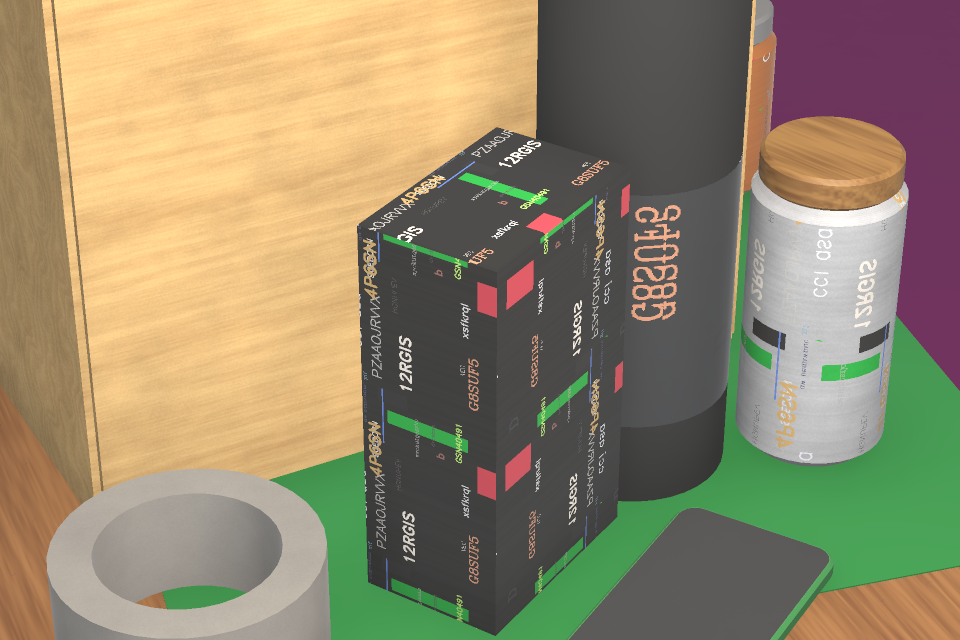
camera to the box at pixel [492, 374] distance pls
Report lengths in mm. Digits only.
918

Which has the larger depth value, the jar at pixel [821, 289] or the spot at [741, 289]?
spot at [741, 289]

At what distance from the camera does the spot at [763, 360] appear? Report lengths in mm. Digits only.
1066

What depth does the camera see the spot at [249, 299] at? Report lengths in mm. Digits only.
1027

